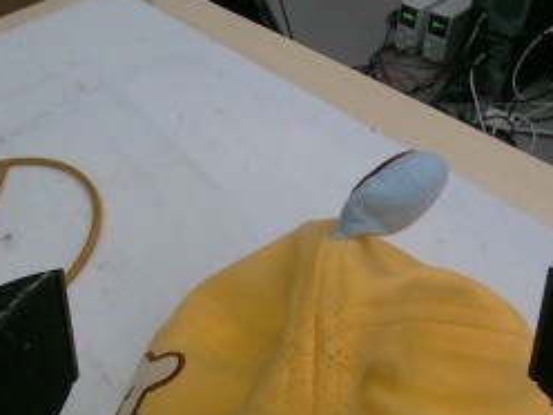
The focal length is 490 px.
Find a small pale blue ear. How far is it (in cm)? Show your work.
Position in the image: (393, 192)
Edge pixels: (344, 237), (441, 156)
Apparent size = √((441 − 344)² + (237 − 156)²) = 126 px
Actual size ≈ 3.5 cm
Depth = focal length × actual size ÷ apparent size = 490 × 3.5 ÷ 126 = 13.6 cm
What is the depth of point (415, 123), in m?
0.367
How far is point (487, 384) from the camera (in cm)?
13.9
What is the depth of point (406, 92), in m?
1.483
